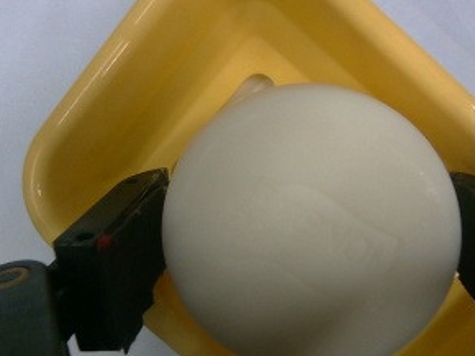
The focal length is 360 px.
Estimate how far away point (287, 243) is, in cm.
6.9
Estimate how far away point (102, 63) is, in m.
0.08
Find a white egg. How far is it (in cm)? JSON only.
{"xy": [310, 215], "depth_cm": 6.9}
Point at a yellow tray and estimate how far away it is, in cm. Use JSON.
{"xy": [202, 36], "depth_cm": 9.6}
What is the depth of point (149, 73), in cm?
9.1
